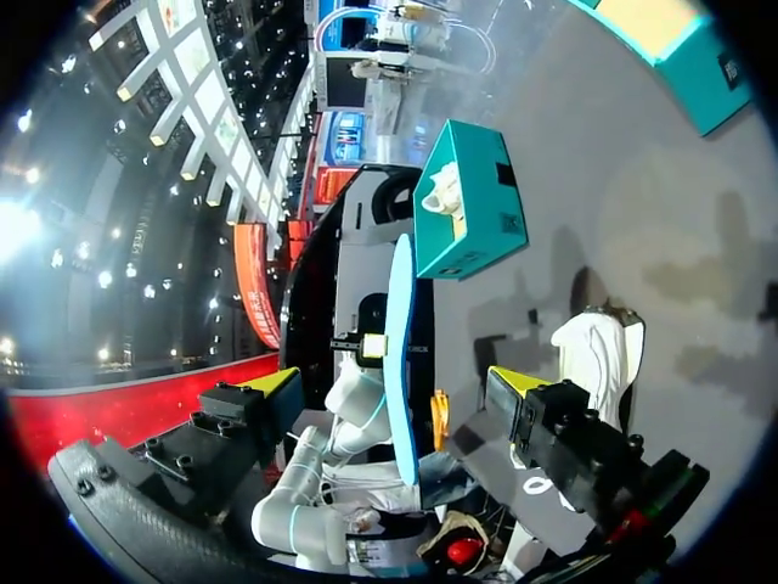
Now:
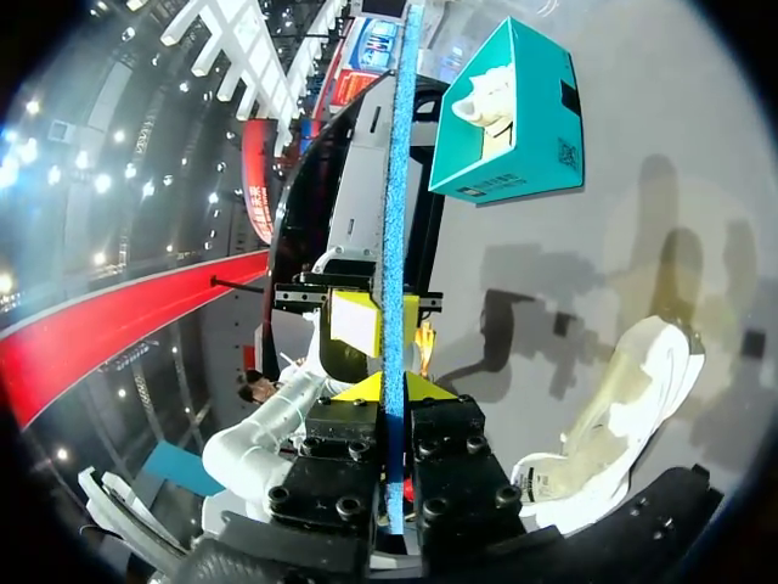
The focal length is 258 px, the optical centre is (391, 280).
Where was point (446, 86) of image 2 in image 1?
[415, 176]
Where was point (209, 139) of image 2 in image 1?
[203, 244]
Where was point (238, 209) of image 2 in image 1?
[239, 315]
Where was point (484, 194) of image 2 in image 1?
[460, 270]
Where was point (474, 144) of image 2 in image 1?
[446, 229]
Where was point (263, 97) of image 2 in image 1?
[249, 201]
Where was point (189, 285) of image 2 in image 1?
[198, 388]
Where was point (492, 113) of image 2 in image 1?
[453, 202]
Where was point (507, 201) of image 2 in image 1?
[479, 270]
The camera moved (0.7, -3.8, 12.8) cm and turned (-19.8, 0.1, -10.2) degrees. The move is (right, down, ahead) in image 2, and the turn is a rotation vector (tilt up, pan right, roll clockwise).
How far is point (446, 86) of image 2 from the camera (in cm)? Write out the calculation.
In image 1: (415, 176)
Lens distortion: too large to triangulate
Estimated depth ≈ 233.0 cm
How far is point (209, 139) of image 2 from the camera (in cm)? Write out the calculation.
In image 1: (203, 244)
Lens distortion: too large to triangulate
Estimated depth ≈ 452.3 cm
